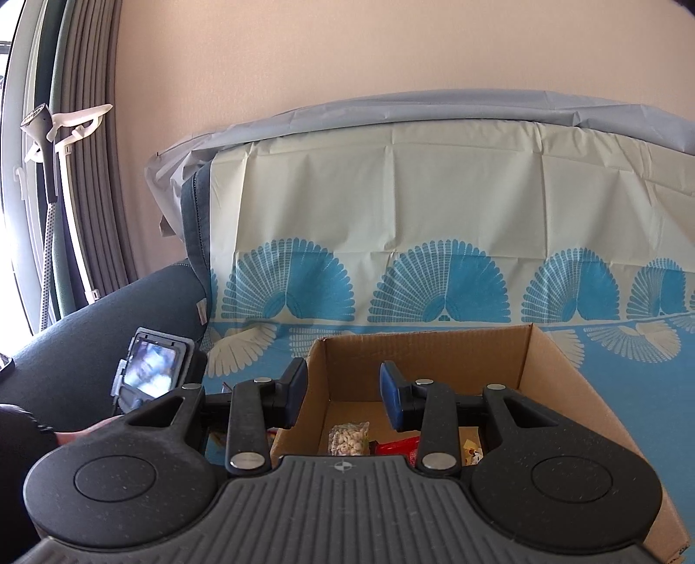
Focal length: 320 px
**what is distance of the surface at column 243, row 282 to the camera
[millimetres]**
603 mm or so.

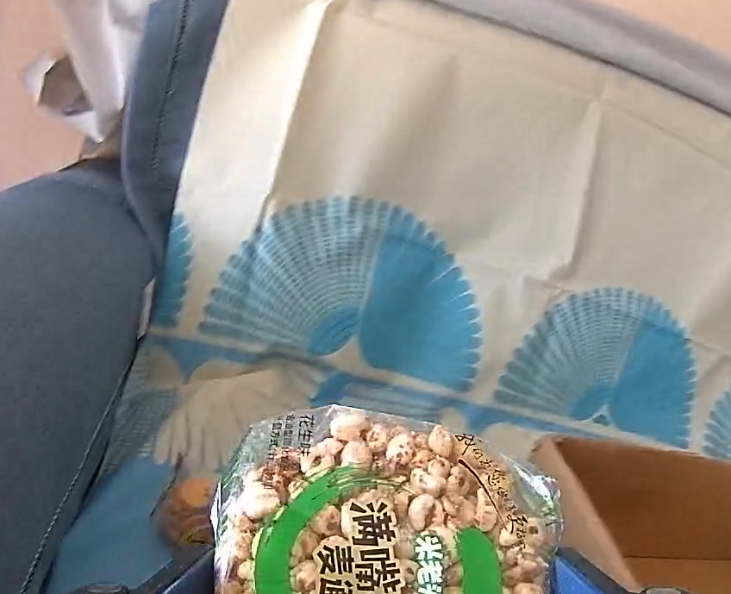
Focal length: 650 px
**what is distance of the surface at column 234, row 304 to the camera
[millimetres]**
554 mm or so.

